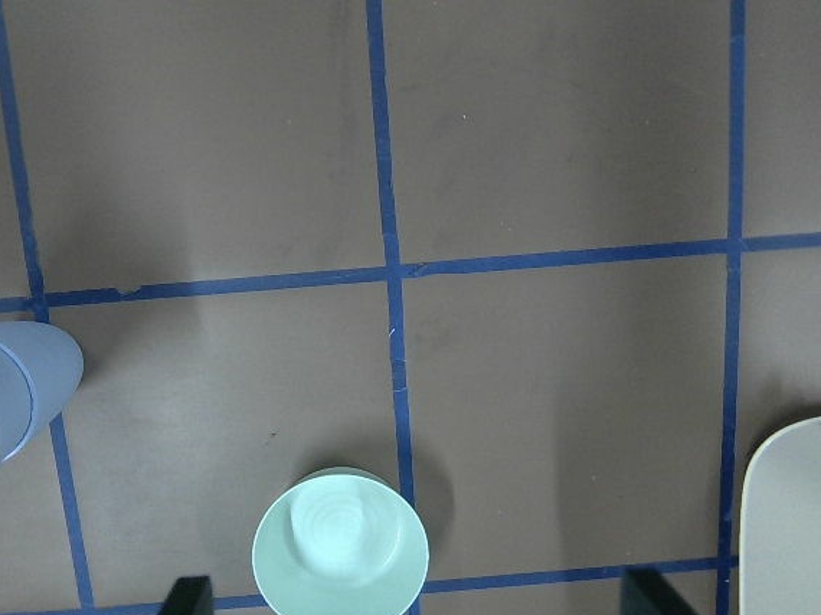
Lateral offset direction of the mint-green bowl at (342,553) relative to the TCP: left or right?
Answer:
left
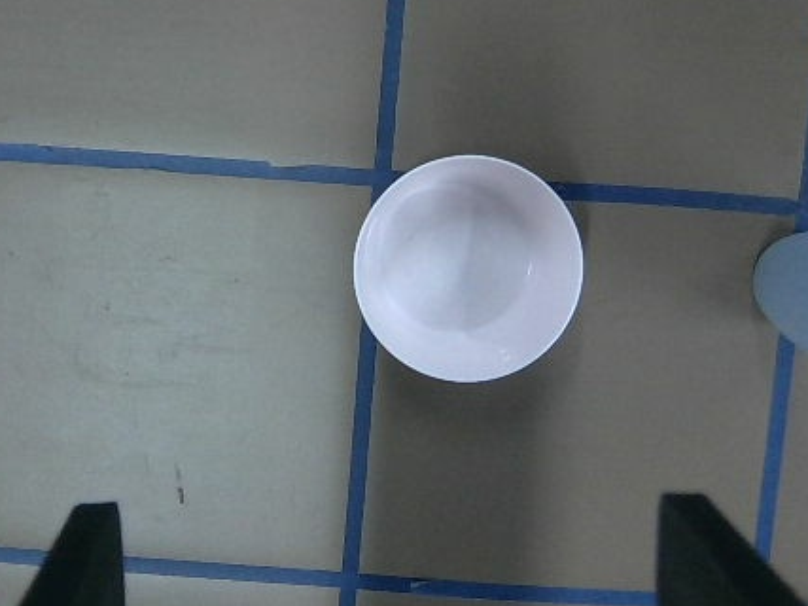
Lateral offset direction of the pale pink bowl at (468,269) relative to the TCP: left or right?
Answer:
right
